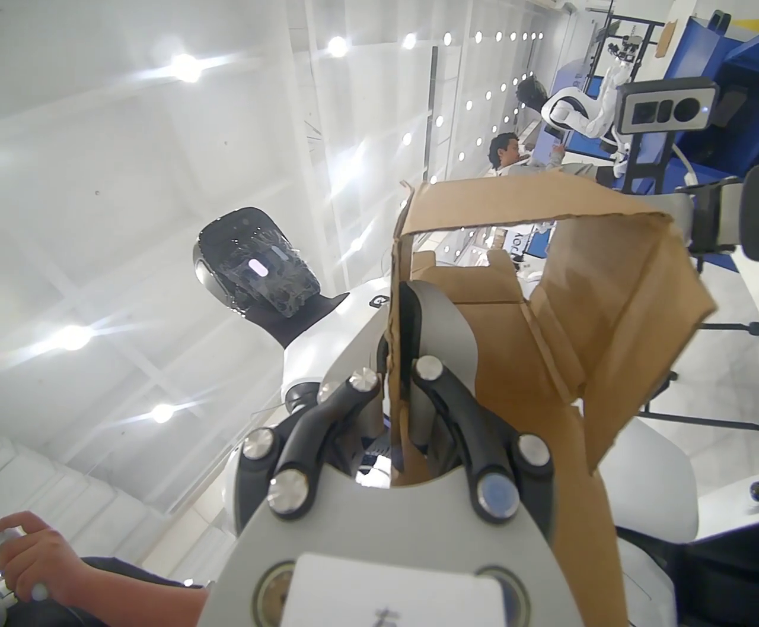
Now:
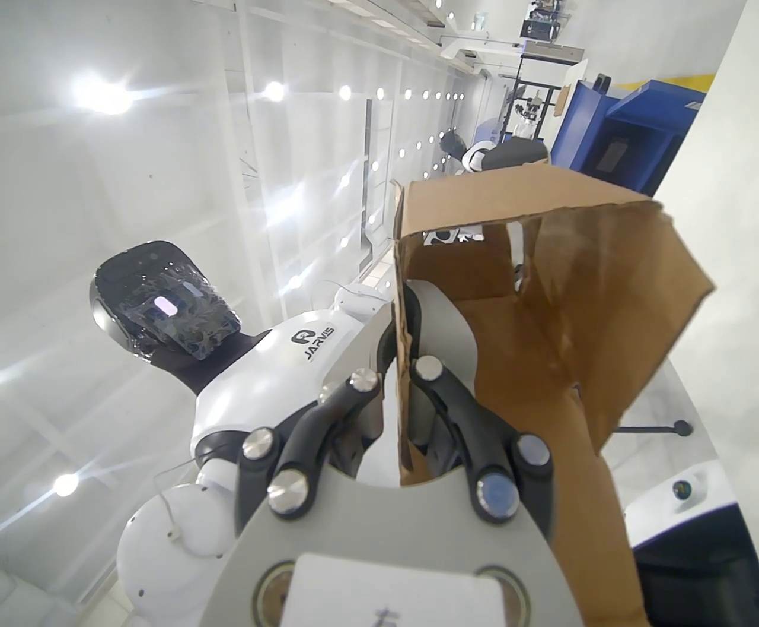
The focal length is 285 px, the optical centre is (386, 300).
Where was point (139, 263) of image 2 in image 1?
[234, 228]
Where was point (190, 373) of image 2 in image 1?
[279, 328]
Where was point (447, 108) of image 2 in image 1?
[523, 50]
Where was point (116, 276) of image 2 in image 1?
[215, 240]
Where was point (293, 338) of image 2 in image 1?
[370, 303]
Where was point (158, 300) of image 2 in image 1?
[251, 262]
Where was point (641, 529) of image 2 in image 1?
[708, 525]
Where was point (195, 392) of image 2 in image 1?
[283, 345]
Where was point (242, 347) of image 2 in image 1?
[322, 307]
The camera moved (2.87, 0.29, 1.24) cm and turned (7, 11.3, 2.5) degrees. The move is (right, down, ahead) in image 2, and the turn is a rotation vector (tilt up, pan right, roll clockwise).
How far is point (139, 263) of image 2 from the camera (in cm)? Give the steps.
Same point in image 1: (234, 228)
Lens distortion: too large to triangulate
Depth by eye ~ 42.0 cm
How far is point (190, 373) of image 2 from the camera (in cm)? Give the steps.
Same point in image 1: (279, 328)
Lens distortion: too large to triangulate
Depth by eye ~ 43.9 cm
